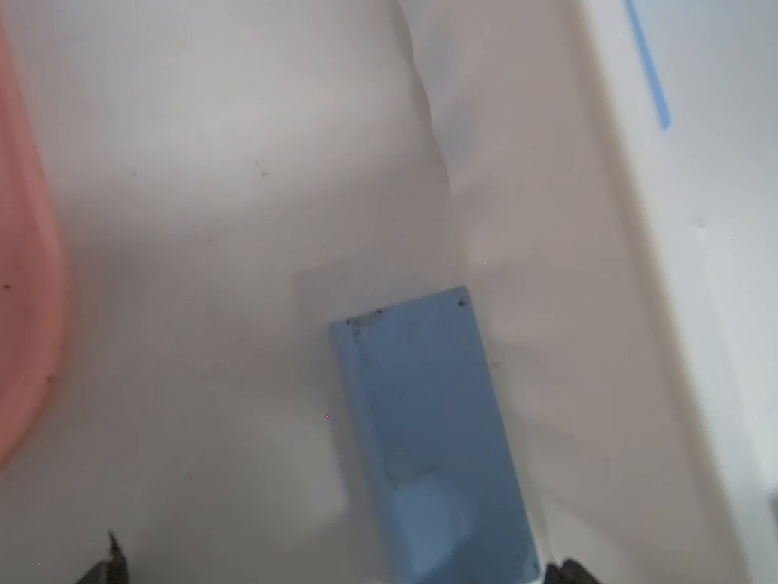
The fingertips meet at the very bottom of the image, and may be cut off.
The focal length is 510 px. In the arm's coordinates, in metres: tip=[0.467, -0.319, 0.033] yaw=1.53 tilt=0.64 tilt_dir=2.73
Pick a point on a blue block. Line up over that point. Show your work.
Blue block: at (443, 484)
Going straight down, the gripper lands at: (314, 554)
Offset right in the picture ~ 0.024 m
Offset up in the picture ~ 0.015 m
Picture right, in the arm's axes = (cos(yaw), sin(yaw)) = (cos(1.53), sin(1.53)) = (0.041, 0.999)
Picture up, in the arm's axes = (-sin(yaw), cos(yaw)) = (-0.999, 0.041)
Move = offset right * picture right + offset up * picture up = 0.024 * (0.041, 0.999) + 0.015 * (-0.999, 0.041) = (-0.014, 0.025) m
New position = tip + move = (0.467, -0.319) + (-0.014, 0.025) = (0.453, -0.294) m
Distance to move = sqrt((-0.014)**2 + 0.025**2) = 0.029 m
Lined up to begin with (within 0.02 m)? 0.029 >= 0.02, so no
